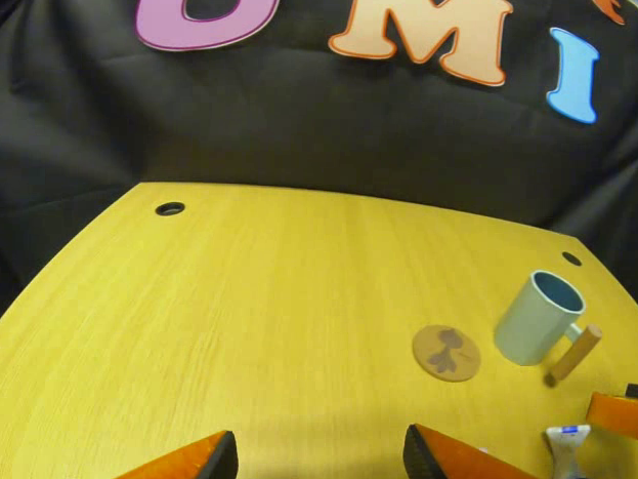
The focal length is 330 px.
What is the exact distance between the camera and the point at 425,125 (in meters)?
0.575

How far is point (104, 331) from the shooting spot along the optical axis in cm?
28.7

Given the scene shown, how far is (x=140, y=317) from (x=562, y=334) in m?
0.467

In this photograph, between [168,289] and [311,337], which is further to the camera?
[168,289]

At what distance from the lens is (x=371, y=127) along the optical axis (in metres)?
0.582

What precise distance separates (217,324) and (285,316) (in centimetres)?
7.4

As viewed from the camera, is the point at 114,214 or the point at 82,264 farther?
the point at 114,214

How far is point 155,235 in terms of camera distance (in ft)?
1.529

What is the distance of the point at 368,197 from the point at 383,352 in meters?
0.434

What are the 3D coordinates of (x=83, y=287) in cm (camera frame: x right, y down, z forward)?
(-30.4, 5.3, 34.1)

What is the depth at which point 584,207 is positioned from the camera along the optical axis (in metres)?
0.648

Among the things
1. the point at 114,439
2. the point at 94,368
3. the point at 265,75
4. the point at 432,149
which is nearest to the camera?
the point at 114,439

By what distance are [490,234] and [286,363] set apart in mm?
525

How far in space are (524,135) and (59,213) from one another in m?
0.994

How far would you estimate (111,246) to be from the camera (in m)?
0.426

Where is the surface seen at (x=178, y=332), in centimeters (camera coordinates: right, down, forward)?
(-14.7, 10.4, 30.4)

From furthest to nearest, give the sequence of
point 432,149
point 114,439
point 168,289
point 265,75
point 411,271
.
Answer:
point 432,149, point 265,75, point 411,271, point 168,289, point 114,439

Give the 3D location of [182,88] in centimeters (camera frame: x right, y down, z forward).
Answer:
(-24.3, -32.8, 51.2)

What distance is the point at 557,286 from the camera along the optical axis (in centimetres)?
31.1

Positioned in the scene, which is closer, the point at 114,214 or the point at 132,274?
the point at 132,274

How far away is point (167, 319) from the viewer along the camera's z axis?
1.042 feet

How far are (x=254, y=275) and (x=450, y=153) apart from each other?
18.52 inches

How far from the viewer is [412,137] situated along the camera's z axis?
1.943ft
